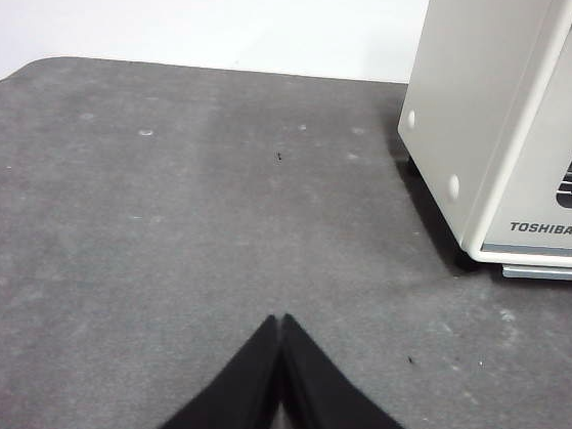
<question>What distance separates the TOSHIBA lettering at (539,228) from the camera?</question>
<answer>30 cm</answer>
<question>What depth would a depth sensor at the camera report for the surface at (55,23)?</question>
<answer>65 cm</answer>
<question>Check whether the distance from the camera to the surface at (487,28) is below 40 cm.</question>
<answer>yes</answer>
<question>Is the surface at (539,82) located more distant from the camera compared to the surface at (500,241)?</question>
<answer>no</answer>
